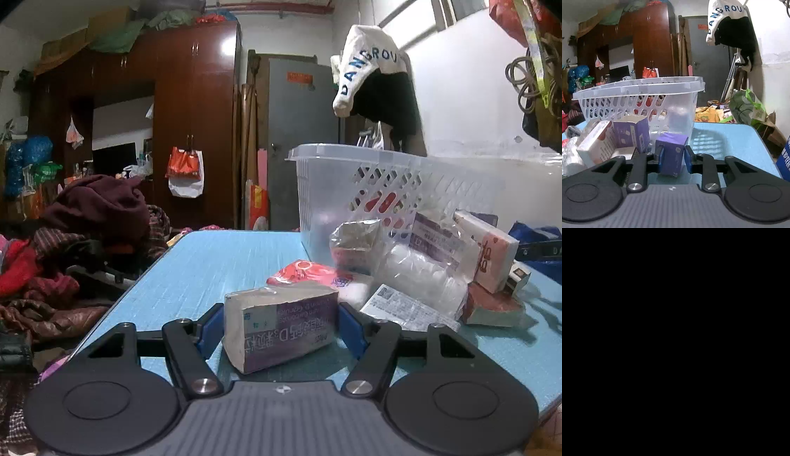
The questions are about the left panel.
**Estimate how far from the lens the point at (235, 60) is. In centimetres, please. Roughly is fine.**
200 centimetres.

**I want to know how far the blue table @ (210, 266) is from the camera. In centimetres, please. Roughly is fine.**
28 centimetres.

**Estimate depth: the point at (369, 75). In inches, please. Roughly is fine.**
41 inches.

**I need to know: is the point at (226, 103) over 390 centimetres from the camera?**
Nope.

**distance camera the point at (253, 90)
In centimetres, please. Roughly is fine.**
246 centimetres.

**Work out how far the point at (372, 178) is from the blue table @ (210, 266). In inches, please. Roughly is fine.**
8 inches.

